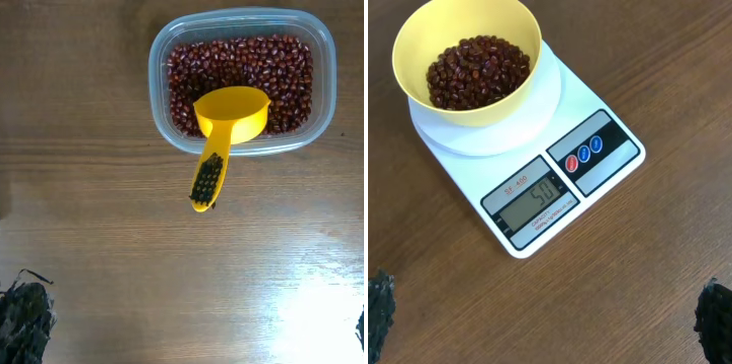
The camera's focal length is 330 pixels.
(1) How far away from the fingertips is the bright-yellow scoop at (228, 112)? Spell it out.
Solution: eight inches
